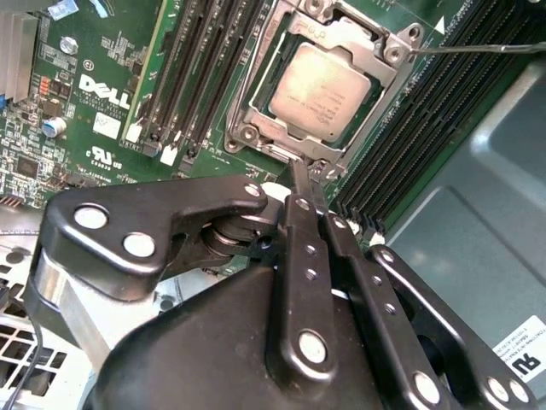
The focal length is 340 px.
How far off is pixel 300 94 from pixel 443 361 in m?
0.130

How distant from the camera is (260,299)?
0.076m

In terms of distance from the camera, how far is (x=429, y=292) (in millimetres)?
108

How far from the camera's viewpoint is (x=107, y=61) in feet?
0.551

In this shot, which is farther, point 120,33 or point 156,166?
point 156,166

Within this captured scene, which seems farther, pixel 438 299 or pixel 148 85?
pixel 148 85

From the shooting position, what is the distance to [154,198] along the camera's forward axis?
0.278 feet

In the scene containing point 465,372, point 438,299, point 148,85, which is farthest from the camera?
point 148,85

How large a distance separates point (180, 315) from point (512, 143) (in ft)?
0.610

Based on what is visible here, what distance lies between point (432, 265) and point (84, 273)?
0.173 meters

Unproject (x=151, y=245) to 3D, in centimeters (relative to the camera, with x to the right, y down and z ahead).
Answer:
(-2.5, 0.9, 7.0)

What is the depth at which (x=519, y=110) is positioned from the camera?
17.6 centimetres

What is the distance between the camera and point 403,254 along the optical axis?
0.686 ft

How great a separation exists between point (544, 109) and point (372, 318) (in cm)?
15.5

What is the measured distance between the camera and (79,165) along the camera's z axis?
0.197 meters

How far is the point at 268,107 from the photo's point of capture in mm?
175

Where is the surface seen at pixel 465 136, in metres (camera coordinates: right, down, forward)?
(0.112, -0.039, 0.194)

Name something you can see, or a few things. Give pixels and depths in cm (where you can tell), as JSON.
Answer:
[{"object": "cpu", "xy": [320, 90], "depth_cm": 17.0}, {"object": "thin silvery wire lever", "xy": [478, 48]}, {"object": "green motherboard", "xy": [95, 112], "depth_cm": 18.1}]
